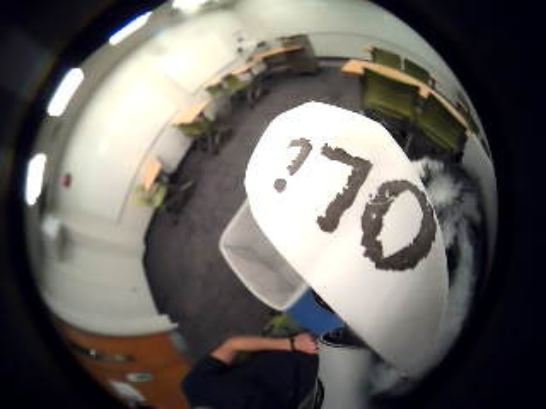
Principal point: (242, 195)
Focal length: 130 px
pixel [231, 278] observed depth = 124.9 centimetres.
